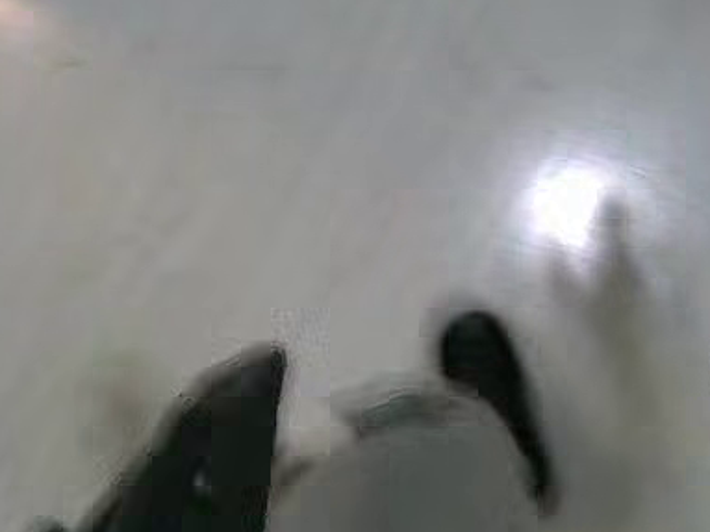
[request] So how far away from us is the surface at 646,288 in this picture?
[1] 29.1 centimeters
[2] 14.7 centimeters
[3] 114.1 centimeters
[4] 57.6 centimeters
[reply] [4] 57.6 centimeters
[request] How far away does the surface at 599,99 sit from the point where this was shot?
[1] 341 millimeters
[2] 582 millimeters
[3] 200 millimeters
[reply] [2] 582 millimeters
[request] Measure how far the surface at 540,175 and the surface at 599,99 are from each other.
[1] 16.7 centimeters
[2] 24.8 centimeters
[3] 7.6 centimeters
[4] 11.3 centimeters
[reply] [3] 7.6 centimeters
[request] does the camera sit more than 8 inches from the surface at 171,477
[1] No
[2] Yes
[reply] [1] No
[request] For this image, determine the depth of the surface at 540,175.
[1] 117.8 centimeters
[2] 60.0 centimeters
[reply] [2] 60.0 centimeters
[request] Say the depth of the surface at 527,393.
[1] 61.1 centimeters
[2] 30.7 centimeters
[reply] [1] 61.1 centimeters
